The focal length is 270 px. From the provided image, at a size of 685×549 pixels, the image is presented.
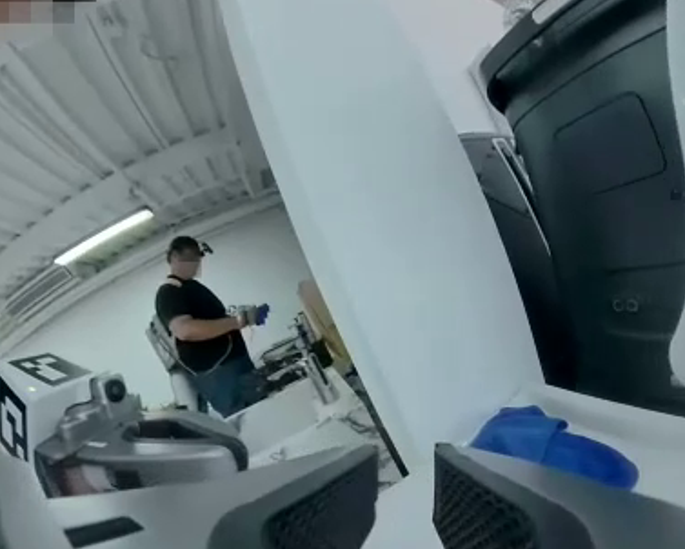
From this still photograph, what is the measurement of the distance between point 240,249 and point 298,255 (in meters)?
0.748

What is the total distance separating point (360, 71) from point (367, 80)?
1.8cm

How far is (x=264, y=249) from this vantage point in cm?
357.3

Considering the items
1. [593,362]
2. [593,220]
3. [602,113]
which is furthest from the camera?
[593,362]

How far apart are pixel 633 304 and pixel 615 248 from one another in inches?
3.87

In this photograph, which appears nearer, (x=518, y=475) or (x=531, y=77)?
(x=518, y=475)

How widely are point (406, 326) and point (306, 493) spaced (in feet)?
0.855

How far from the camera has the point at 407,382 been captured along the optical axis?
30.1cm

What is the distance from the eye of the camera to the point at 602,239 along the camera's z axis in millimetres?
321

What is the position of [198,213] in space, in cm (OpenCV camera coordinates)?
(-189.7, -81.7, 357.9)

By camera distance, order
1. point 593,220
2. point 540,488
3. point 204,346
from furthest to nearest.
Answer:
point 204,346
point 593,220
point 540,488

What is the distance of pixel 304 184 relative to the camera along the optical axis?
0.310 meters

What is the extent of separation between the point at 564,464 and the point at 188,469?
304mm

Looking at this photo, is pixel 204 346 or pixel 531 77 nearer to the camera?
pixel 531 77

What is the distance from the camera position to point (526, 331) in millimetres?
339

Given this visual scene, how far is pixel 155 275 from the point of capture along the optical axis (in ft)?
11.197

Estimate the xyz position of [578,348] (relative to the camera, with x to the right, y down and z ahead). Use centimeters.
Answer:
(46.5, 13.8, 40.7)

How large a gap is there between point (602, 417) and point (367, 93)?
0.489 m

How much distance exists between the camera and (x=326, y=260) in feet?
1.028

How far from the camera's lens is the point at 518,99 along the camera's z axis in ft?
1.303

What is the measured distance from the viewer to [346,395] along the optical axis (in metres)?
0.662

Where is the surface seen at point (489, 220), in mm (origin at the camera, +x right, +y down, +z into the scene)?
(203, -81, 350)
